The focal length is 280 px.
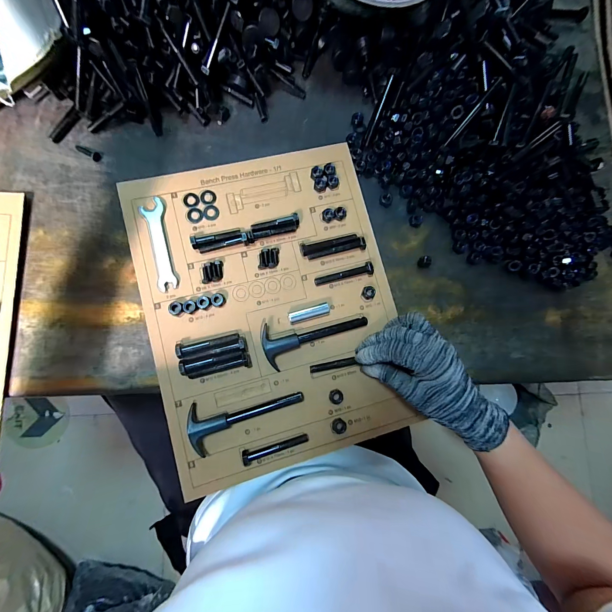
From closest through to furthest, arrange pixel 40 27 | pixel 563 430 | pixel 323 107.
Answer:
1. pixel 40 27
2. pixel 323 107
3. pixel 563 430

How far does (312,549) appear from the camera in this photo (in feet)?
0.640

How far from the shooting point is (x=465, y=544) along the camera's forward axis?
0.207m

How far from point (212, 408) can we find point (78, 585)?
103.6cm

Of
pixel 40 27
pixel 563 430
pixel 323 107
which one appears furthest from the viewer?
pixel 563 430

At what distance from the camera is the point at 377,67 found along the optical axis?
1.249ft

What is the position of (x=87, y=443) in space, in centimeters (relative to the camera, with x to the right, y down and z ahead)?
(-78.7, 49.6, 101.1)

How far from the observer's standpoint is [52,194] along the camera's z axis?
0.342 metres

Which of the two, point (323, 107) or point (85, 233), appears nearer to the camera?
point (85, 233)

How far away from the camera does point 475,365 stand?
1.196 ft

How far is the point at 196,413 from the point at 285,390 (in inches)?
4.16

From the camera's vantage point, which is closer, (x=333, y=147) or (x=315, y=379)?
(x=315, y=379)

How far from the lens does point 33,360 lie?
1.043ft

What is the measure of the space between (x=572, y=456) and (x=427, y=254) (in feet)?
4.537

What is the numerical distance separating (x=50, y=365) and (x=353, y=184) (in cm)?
42.5

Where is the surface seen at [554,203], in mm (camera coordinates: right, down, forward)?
(326, -135, 368)

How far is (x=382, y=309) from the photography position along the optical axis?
0.360m

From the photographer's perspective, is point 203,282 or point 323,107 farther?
point 323,107

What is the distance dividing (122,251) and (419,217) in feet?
1.250

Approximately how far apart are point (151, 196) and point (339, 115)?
27.4 cm

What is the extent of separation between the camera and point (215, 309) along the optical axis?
0.340 meters

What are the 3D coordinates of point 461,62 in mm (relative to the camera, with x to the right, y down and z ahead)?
(187, -294, 338)

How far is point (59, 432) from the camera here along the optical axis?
96.3 cm
